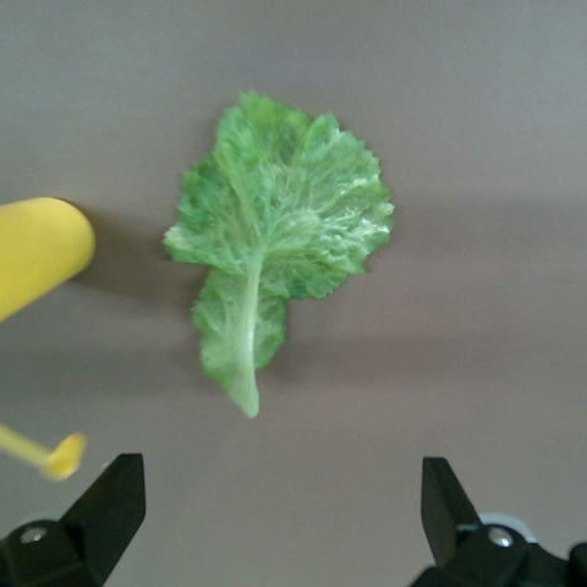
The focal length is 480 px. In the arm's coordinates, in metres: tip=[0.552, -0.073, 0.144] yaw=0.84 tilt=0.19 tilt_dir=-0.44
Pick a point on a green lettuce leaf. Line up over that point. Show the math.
Green lettuce leaf: pixel (286, 208)
Where the gripper would land: (285, 328)
Error right in the image ≈ 0.002 m
Error up in the image ≈ 0.074 m
Image right, in the arm's axes = (cos(yaw), sin(yaw)) = (cos(0.84), sin(0.84)) = (0.667, 0.745)
Image up, in the arm's axes = (-sin(yaw), cos(yaw)) = (-0.745, 0.667)
Move = error right × image right + error up × image up = 0.002 × (0.667, 0.745) + 0.074 × (-0.745, 0.667) = (-0.054, 0.051) m
New position = tip + move = (0.552, -0.073) + (-0.054, 0.051) = (0.498, -0.022) m
Distance to move = √((-0.054)² + 0.051²) = 0.074 m
Lined up before moving (within 0.02 m)? 0.074 ≥ 0.02, so no
